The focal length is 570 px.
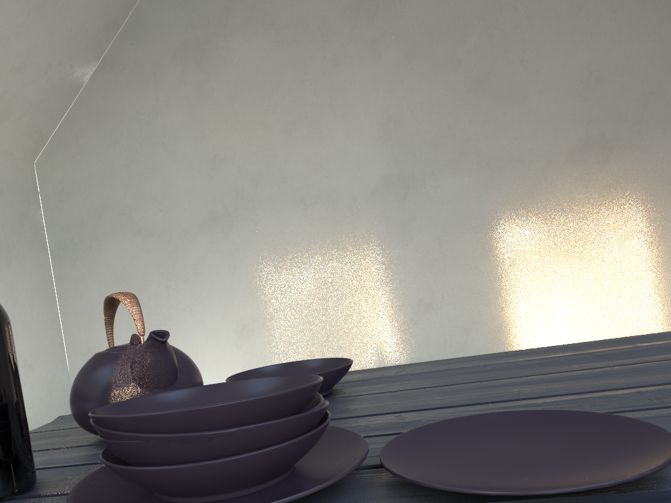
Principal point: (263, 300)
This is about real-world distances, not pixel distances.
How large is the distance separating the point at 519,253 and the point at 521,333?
1.78 feet

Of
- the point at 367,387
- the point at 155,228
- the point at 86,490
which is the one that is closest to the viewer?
the point at 86,490

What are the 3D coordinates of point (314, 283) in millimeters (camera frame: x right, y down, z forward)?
(368, -120, 4185)

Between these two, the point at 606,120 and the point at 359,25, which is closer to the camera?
the point at 606,120

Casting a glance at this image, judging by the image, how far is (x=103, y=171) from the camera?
14.8ft

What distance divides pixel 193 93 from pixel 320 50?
99 centimetres

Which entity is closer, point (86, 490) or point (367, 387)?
point (86, 490)

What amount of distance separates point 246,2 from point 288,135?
103 cm

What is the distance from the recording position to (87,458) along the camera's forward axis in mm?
804

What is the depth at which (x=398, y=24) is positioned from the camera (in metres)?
3.99

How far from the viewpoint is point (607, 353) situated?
37.8 inches

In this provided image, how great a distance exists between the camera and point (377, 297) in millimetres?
4090

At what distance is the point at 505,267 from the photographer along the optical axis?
12.8 ft

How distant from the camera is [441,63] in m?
3.94

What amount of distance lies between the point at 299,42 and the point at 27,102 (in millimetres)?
2021

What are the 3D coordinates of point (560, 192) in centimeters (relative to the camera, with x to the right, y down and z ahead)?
(197, -72, 380)

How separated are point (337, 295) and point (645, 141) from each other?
2221 mm

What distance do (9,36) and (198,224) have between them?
1721mm

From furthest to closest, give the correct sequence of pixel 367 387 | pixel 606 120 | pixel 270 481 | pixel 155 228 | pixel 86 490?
pixel 155 228
pixel 606 120
pixel 367 387
pixel 86 490
pixel 270 481

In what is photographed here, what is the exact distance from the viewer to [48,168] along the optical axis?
462 cm

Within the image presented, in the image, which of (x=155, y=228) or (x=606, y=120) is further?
(x=155, y=228)

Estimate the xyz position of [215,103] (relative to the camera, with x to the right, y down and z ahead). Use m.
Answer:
(-0.35, -1.48, 4.30)

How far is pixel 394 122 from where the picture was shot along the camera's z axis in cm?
402
